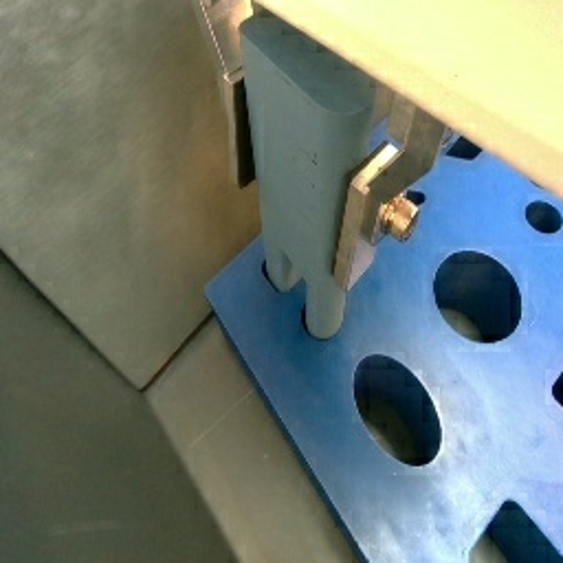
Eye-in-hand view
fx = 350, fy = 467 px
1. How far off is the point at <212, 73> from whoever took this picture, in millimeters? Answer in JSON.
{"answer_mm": 243}
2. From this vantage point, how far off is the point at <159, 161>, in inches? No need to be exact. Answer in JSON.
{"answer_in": 9}
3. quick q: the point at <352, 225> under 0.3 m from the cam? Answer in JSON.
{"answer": true}
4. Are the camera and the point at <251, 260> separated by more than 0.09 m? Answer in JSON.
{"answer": true}
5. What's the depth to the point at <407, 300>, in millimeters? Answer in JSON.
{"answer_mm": 181}
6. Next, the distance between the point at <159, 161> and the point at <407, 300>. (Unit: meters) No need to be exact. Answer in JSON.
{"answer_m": 0.17}
